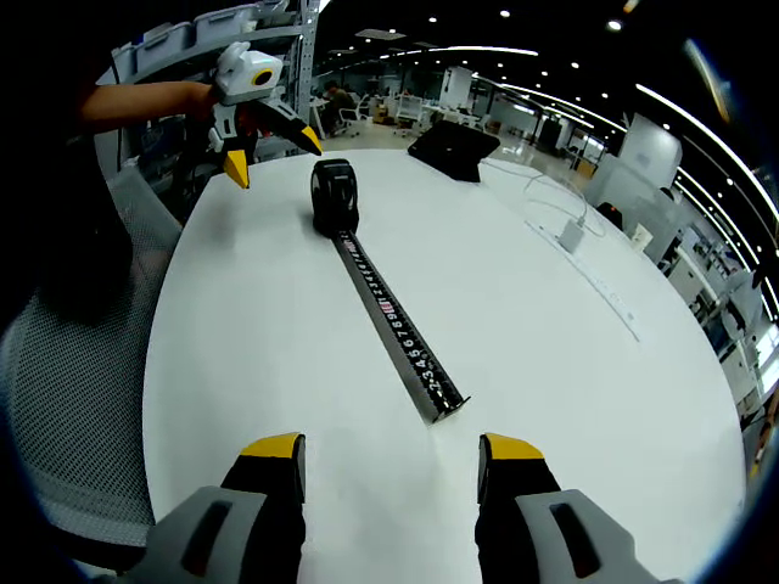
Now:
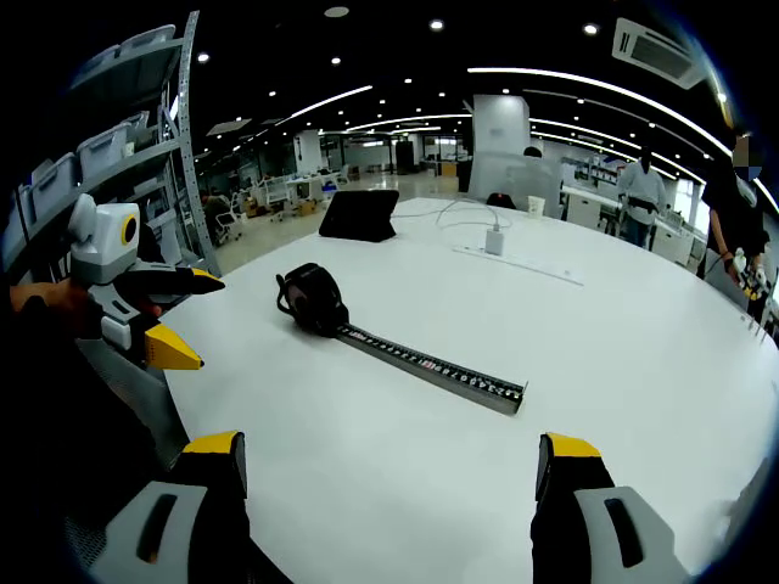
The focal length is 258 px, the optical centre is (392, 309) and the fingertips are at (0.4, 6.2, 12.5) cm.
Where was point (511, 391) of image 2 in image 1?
[446, 395]
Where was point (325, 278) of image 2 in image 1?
[345, 176]
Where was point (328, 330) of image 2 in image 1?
[327, 228]
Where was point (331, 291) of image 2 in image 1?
[342, 191]
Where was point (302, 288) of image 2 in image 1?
[319, 179]
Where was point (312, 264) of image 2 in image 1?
[343, 160]
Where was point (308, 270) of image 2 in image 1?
[334, 163]
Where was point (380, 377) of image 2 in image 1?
[338, 295]
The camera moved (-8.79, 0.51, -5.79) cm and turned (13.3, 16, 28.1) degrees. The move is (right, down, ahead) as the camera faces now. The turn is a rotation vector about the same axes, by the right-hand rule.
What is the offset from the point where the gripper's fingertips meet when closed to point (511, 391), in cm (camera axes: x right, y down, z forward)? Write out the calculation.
In image 1: (446, 395)
Lens distortion: too large to triangulate
Depth by eye ≈ 21.7 cm
Right of the camera ≈ 11.3 cm
Down from the camera ≈ 7.8 cm
Offset = (right, down, depth) - fingertips = (11.3, 7.8, 21.7) - (0.4, 6.2, 12.5) = (10.9, 1.6, 9.2) cm
Is that point where the fingertips would close? no
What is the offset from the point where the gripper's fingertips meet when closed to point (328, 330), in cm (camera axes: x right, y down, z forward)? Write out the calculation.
In image 1: (327, 228)
Lens distortion: small
Without the rotation = (327, 228) rotated by (-13.3, -16, -28.1) degrees = (228, 344)
Disparity in x = 228 - 328 = -100 px
Pixels from centre = 228 - 392 = -164 px
Depth = (focal length · move right - pixels from centre · move ahead) / disparity = (258 · (-8.79) - (-164) · (-5.79)) / (-100) = (-2267.82 - 949.56) / (-100) = -3217.38 / (-100) = 32.2 cm
Right of the camera ≈ -8.2 cm
Down from the camera ≈ 2.7 cm
Offset = (right, down, depth) - fingertips = (-8.2, 2.7, 32.2) - (0.4, 6.2, 12.5) = (-8.6, -3.5, 19.7) cm
Is that point where the fingertips would close? no
